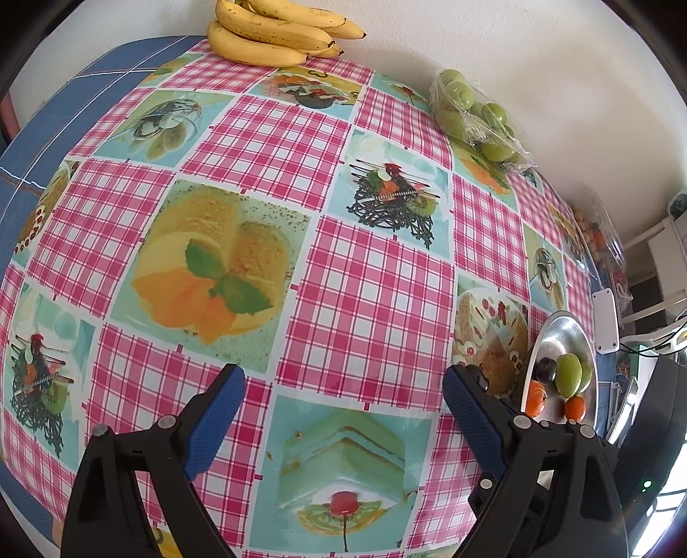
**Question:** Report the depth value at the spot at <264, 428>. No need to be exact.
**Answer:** 14 cm

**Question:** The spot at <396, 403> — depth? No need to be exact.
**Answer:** 17 cm

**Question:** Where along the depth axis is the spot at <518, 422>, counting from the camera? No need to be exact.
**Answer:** 7 cm

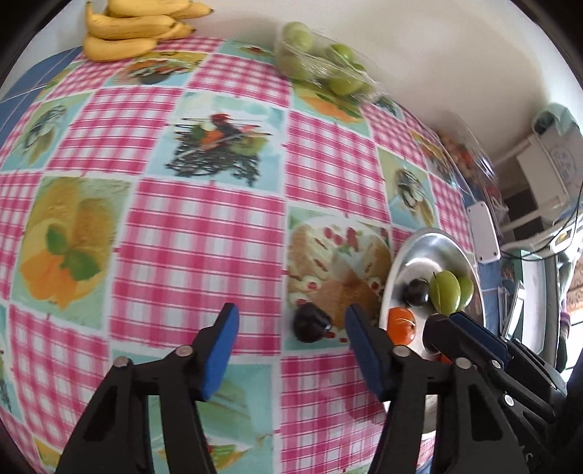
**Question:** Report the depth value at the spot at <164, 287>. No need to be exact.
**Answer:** 13 cm

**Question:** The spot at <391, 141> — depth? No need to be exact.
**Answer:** 29 cm

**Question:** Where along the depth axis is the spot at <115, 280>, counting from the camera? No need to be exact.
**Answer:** 12 cm

